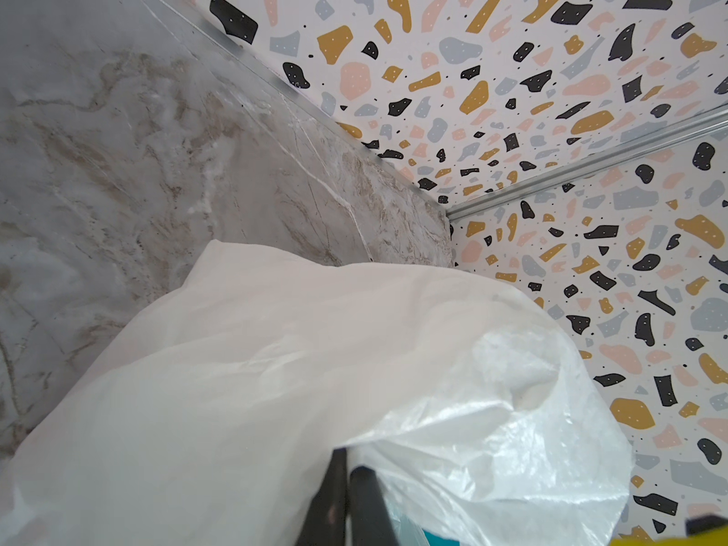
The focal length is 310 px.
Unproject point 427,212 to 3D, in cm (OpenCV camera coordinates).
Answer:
(15.2, -13.2, 74.8)

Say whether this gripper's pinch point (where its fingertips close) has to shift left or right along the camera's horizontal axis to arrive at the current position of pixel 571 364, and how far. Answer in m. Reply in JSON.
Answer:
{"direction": "right", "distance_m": 0.093}

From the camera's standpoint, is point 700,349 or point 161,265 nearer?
point 161,265

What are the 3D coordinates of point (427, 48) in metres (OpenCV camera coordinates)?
(0.090, -0.295, 0.451)

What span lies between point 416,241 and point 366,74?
1.031 ft

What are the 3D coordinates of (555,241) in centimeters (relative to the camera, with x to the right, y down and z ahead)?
(45.5, -6.7, 75.1)

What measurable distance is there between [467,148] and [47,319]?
26.94 inches

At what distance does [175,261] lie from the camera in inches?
11.18

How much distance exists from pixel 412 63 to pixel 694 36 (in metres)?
0.390

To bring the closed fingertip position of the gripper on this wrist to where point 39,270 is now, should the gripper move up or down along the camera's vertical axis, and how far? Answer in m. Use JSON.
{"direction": "up", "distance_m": 0.057}

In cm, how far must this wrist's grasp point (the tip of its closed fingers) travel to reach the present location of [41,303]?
25.7

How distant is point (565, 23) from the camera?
1.425 ft

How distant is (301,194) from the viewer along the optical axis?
43.2cm

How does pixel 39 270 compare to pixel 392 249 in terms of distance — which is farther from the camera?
pixel 392 249

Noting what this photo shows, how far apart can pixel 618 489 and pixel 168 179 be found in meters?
0.377

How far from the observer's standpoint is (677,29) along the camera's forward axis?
0.454 metres

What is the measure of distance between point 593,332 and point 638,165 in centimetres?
34.2

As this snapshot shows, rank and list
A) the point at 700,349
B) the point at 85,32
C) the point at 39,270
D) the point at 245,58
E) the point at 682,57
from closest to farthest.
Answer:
1. the point at 39,270
2. the point at 85,32
3. the point at 245,58
4. the point at 682,57
5. the point at 700,349

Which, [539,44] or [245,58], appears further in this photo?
[539,44]

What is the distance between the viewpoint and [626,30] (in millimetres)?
450

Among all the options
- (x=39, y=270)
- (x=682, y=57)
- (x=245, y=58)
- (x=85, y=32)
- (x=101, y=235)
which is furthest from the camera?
(x=682, y=57)

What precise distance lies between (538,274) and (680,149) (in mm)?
329

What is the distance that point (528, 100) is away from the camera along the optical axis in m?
0.551

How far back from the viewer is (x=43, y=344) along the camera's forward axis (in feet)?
0.671

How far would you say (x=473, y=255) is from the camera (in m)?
0.862

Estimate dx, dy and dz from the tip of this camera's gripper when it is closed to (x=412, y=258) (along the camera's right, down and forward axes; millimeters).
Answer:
(104, -81, 555)

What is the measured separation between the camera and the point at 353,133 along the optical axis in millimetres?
593
